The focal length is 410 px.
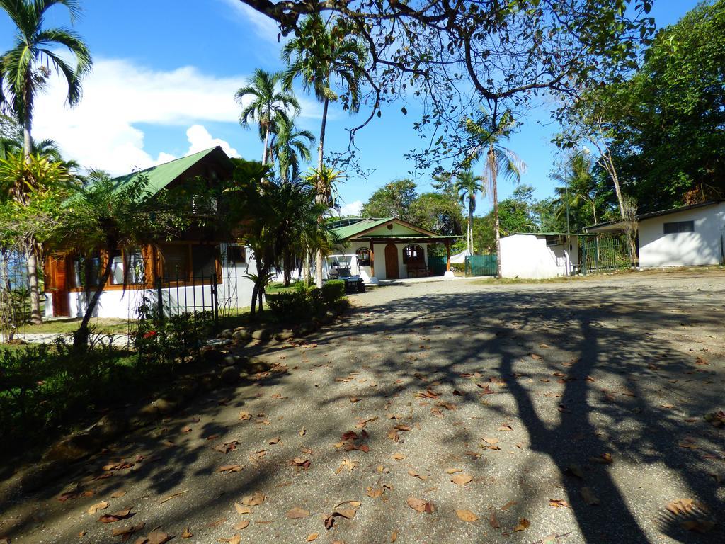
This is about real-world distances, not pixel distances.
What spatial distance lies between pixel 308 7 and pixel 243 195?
4.94 metres

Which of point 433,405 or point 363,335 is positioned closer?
point 433,405

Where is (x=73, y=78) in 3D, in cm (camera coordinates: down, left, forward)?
(-632, 942, 1328)

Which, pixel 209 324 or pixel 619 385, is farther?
pixel 209 324

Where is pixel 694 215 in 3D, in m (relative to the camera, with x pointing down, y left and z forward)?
(-3.22, -18.98, 23.27)

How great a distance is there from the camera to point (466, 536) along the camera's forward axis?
2.29 meters

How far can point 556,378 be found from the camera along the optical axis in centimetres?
484

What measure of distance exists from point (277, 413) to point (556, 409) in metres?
2.83

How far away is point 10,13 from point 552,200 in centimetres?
5242

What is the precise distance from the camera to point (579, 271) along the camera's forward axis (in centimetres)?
2494

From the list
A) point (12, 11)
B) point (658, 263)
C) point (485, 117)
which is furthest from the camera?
point (658, 263)

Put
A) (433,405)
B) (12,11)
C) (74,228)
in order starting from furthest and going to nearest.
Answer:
(12,11), (74,228), (433,405)

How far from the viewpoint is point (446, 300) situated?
14.3 meters

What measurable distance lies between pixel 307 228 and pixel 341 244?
1157 centimetres

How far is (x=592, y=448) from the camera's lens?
125 inches

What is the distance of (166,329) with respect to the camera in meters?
5.41

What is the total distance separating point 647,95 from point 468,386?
18.5 feet

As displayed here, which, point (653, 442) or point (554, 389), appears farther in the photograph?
point (554, 389)

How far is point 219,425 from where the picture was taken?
4086 millimetres

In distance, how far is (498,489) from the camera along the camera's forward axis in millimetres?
2732

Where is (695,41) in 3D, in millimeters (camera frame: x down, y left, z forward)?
(-14114, -20402, 24906)

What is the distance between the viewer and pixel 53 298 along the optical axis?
1434 centimetres

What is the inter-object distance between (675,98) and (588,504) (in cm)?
3254
